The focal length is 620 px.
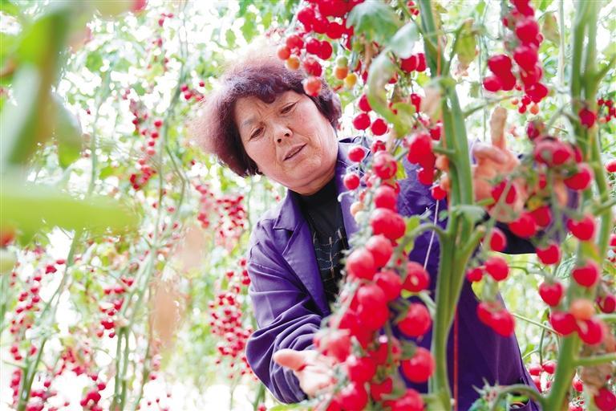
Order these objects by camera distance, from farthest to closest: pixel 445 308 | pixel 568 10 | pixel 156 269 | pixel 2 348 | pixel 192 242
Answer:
pixel 2 348 > pixel 156 269 > pixel 568 10 > pixel 192 242 > pixel 445 308

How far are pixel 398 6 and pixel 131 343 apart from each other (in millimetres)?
2150

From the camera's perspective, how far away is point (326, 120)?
143cm

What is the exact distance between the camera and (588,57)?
589 mm

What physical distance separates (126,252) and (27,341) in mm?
495

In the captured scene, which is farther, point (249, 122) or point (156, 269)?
point (156, 269)

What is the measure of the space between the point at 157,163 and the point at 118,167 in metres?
1.63

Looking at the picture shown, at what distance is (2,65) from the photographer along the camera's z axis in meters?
0.28

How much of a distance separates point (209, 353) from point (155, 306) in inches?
116

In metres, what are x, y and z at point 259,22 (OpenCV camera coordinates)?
(-0.17, -0.65, 2.20)

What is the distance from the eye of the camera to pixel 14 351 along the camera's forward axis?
89.5 inches

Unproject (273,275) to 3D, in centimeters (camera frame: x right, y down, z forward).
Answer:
(-8, 15, 135)

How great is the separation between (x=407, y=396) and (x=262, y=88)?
38.3 inches

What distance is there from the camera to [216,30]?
223 centimetres

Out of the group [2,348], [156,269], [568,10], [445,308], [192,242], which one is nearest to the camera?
[445,308]

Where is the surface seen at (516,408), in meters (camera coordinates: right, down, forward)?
(0.36, 0.35, 1.06)

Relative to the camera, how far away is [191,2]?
2150 millimetres

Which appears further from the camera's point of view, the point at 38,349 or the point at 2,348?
the point at 2,348

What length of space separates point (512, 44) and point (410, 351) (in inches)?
12.1

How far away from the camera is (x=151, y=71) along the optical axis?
218 centimetres

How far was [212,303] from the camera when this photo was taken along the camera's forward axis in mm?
2914

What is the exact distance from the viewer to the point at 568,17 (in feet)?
5.97

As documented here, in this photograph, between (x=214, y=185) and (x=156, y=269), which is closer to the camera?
(x=156, y=269)
